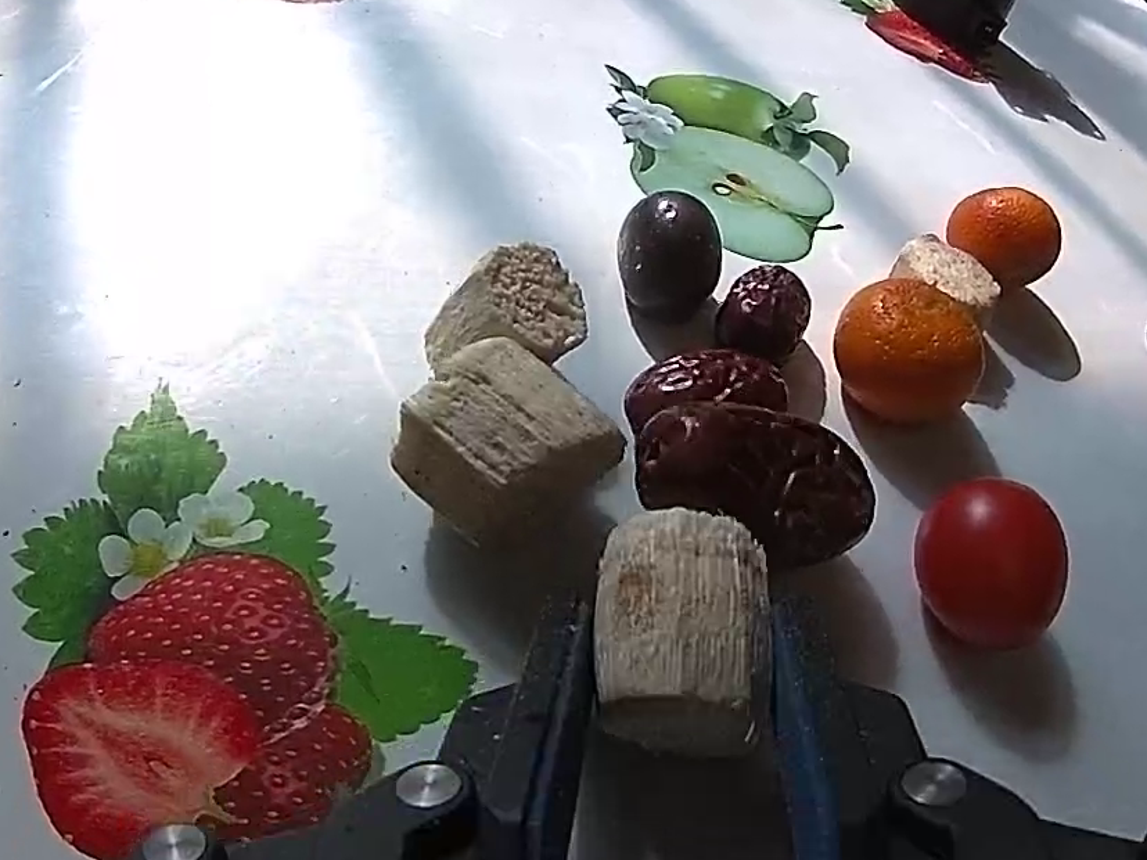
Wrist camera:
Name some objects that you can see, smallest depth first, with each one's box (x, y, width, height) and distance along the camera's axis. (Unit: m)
green leafy vegetable: [12, 499, 107, 169]; 0.111 m
green leafy vegetable: [324, 595, 151, 147]; 0.122 m
green leafy vegetable: [98, 385, 129, 138]; 0.130 m
green leafy vegetable: [237, 479, 95, 118]; 0.131 m
dark red dried date: [636, 403, 238, 166]; 0.135 m
red cherry tomato: [914, 479, 154, 171]; 0.142 m
dark red dried date: [623, 349, 165, 86]; 0.154 m
small orange fruit: [833, 278, 151, 146]; 0.171 m
dark purple grape: [616, 191, 106, 130]; 0.175 m
dark red dried date: [713, 266, 99, 97]; 0.176 m
small orange fruit: [945, 187, 117, 102]; 0.212 m

